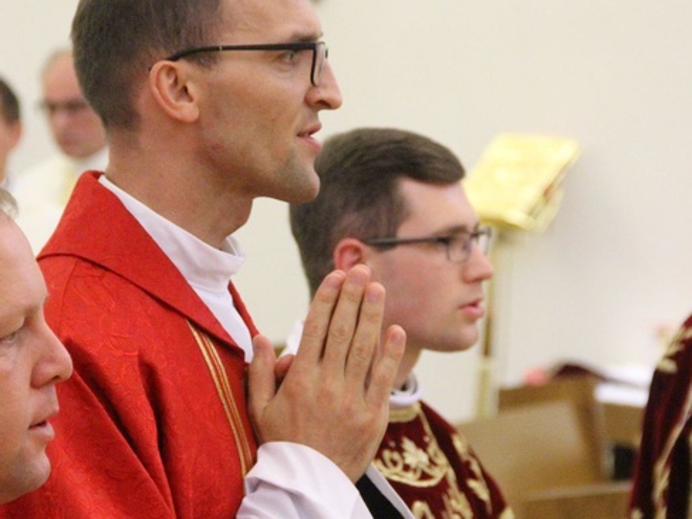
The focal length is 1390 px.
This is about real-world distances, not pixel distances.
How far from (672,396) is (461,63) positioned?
5.07 metres

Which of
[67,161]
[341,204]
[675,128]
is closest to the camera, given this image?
[341,204]

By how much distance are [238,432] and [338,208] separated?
105 cm

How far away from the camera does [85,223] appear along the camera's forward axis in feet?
7.78

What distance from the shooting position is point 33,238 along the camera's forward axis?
18.1 feet

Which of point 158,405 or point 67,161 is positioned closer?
point 158,405

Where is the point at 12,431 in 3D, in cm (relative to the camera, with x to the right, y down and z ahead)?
(-44, 23, 181)

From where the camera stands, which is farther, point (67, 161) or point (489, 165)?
point (489, 165)

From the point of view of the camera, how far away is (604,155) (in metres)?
8.26

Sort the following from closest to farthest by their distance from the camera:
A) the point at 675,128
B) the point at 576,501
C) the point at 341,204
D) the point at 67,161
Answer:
the point at 341,204 < the point at 576,501 < the point at 67,161 < the point at 675,128

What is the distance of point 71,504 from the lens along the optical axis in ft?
6.69

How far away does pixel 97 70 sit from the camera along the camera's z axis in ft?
8.19

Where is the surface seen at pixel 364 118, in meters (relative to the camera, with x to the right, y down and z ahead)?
(0.11, -0.87, 8.54)

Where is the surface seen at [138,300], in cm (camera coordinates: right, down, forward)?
(-34, 7, 230)

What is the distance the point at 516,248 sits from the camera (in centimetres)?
843

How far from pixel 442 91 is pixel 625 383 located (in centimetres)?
222

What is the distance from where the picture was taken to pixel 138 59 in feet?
8.01

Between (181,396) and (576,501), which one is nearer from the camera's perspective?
(181,396)

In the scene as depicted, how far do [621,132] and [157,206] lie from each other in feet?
20.2

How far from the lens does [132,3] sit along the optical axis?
8.05ft

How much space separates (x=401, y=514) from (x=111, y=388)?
70 centimetres

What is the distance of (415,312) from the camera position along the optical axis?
3175 millimetres

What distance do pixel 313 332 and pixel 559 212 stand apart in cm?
623
